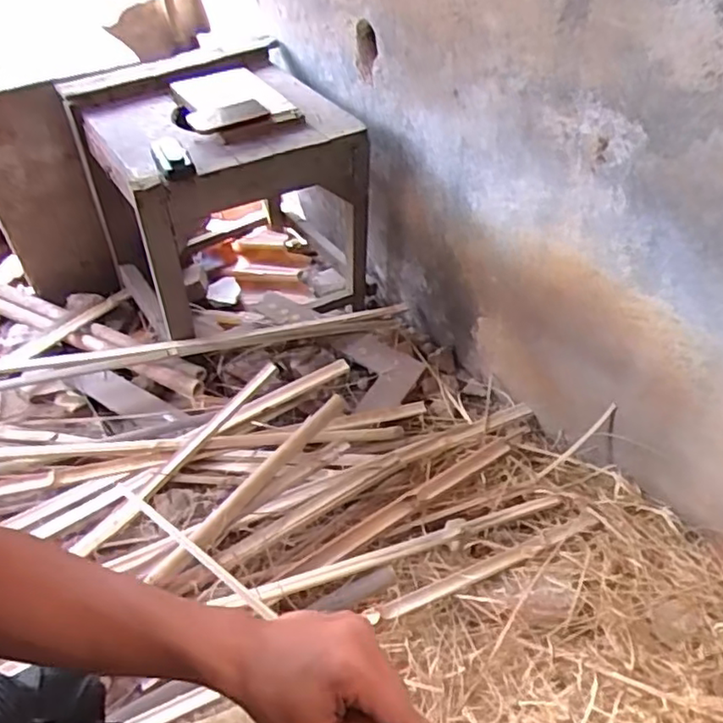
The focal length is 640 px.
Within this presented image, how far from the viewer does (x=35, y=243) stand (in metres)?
1.447

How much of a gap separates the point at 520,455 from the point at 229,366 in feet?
1.902

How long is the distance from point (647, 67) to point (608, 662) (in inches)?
28.36

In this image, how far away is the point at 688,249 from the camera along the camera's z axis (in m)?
0.776

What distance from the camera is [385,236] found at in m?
1.359

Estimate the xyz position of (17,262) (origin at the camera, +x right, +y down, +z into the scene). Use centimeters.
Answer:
(-80.2, -23.2, 150.2)

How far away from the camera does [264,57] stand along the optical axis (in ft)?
4.665

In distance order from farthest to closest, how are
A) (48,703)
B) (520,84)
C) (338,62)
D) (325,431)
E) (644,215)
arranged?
(338,62), (325,431), (520,84), (644,215), (48,703)

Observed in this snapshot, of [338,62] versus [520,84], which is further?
[338,62]

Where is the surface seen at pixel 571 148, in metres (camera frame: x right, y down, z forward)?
(0.281, -0.285, 0.864)

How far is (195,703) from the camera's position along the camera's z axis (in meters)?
0.810

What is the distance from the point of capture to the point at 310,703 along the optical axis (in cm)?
39.0

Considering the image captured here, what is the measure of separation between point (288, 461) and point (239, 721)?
38.7 cm

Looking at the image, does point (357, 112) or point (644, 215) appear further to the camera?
point (357, 112)

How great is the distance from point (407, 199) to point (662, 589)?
79.1cm

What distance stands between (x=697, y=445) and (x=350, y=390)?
24.07 inches

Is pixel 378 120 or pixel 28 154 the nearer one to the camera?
pixel 378 120

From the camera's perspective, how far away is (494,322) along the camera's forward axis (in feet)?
3.823

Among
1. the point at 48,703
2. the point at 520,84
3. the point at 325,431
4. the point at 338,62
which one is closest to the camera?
the point at 48,703

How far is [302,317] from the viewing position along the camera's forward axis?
52.48 inches

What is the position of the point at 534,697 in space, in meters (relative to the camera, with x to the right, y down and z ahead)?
(0.218, 0.423, 0.812)

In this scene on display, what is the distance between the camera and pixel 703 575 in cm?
87.9

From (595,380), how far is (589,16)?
0.510 metres
